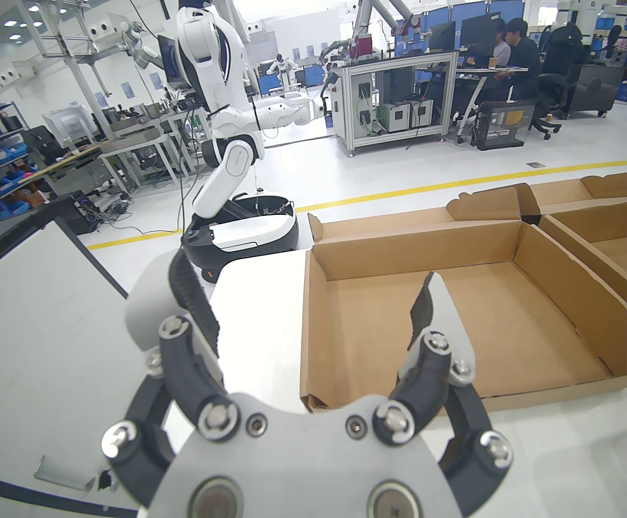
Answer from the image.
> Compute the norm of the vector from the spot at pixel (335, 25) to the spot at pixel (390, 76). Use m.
~2.51 m
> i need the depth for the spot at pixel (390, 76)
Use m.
~2.68 m
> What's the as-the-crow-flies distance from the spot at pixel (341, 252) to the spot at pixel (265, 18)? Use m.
~5.87 m
